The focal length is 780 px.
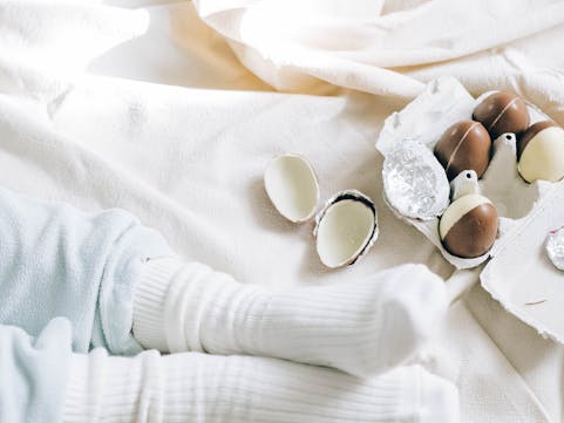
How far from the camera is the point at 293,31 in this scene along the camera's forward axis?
2.72ft

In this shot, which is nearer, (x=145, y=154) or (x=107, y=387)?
(x=107, y=387)

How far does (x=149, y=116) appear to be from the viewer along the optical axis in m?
0.79

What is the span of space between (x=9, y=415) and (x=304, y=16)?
0.50 m

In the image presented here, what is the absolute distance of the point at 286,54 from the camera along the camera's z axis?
0.81 metres

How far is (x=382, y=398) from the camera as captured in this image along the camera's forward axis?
58cm

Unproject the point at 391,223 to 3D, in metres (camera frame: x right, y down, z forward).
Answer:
(0.11, 0.01, 0.77)

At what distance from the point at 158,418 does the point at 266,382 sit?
84mm

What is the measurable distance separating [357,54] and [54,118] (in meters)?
0.32

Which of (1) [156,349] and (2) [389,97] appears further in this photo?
(2) [389,97]

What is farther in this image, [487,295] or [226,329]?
[487,295]

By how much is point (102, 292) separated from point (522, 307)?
38 centimetres

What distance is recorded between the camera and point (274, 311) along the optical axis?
0.60m

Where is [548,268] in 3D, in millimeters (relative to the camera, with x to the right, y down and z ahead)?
(255, 55, 737)

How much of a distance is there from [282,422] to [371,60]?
413mm

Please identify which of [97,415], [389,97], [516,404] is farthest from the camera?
[389,97]

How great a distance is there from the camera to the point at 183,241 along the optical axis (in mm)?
736

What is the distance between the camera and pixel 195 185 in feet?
2.52

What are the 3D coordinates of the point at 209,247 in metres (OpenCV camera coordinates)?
(-0.07, 0.03, 0.73)

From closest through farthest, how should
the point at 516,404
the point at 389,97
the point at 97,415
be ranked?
the point at 97,415, the point at 516,404, the point at 389,97

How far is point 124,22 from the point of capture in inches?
33.1

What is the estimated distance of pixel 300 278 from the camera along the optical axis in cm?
74

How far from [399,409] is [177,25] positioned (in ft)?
1.66
